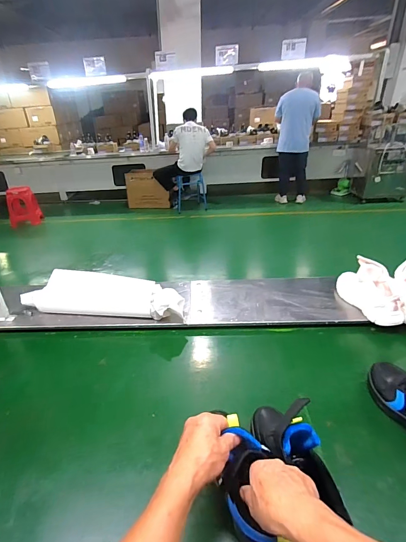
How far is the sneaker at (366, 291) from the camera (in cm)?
87.7
